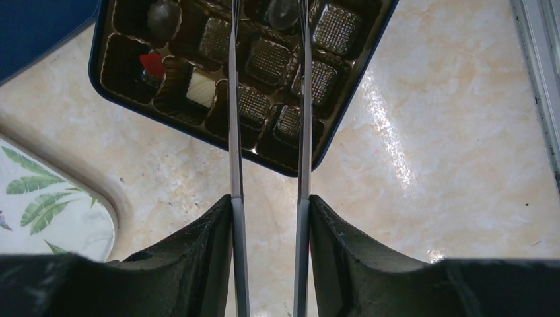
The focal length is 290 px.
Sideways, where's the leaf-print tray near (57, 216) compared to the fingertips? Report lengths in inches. Left: 10in
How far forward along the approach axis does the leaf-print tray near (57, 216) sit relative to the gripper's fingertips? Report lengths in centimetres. Roughly 7cm
